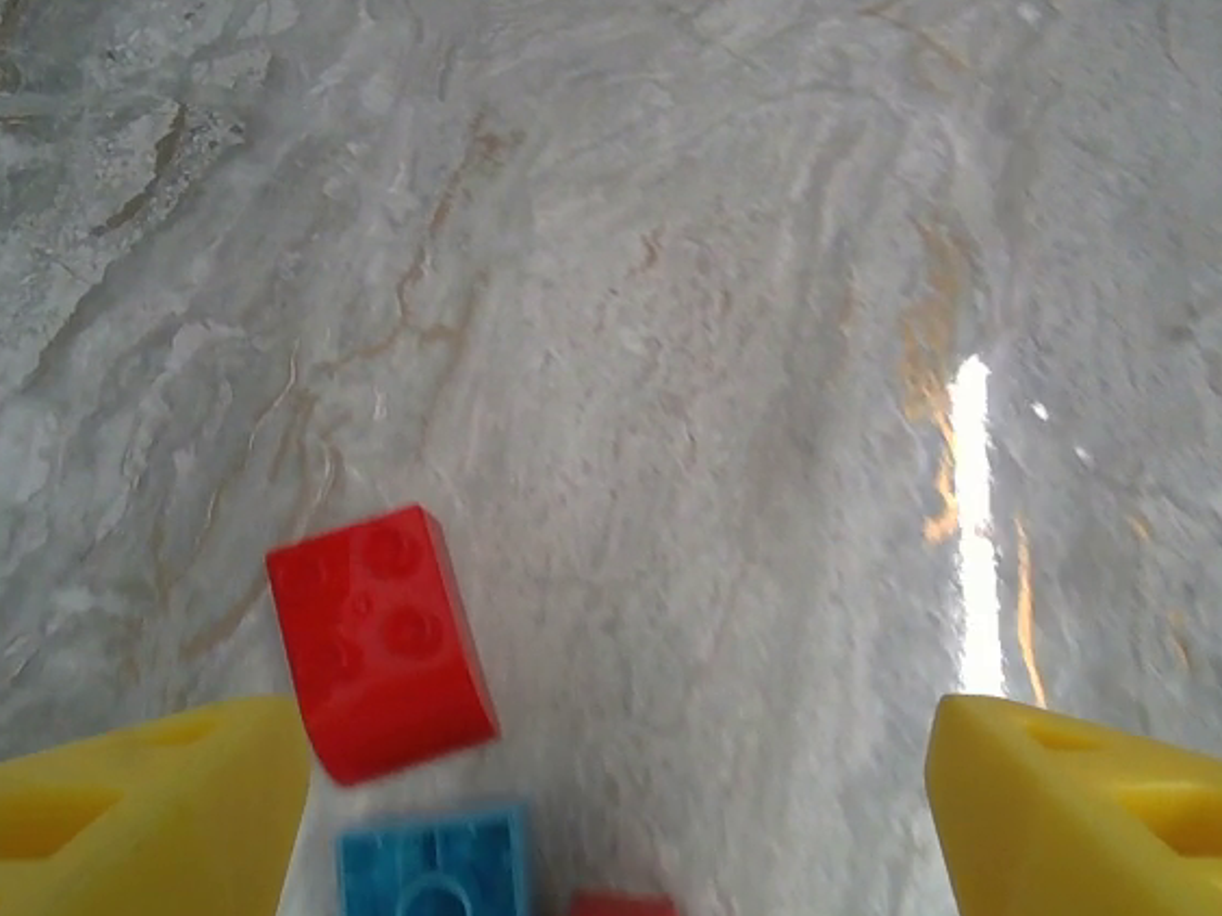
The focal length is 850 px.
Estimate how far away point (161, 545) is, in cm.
18.3
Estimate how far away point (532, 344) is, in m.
0.195
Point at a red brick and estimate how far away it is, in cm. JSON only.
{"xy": [380, 641], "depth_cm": 15.9}
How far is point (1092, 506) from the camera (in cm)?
18.3
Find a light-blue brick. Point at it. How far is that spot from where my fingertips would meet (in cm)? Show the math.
Where the fingertips would meet: pixel (615, 745), depth ~ 9.3 cm
Light-blue brick: pixel (435, 880), depth ~ 14.4 cm
Ahead = object depth - fingertip depth = 14.4 - 9.3 = 5.1 cm
Right of the fingertips ~ -3.0 cm
Down from the fingertips ~ 4.3 cm
Distance = sqrt(ahead**2 + right**2 + down**2) = sqrt(5.1**2 + (-3.0)**2 + 4.3**2) = 7.3 cm
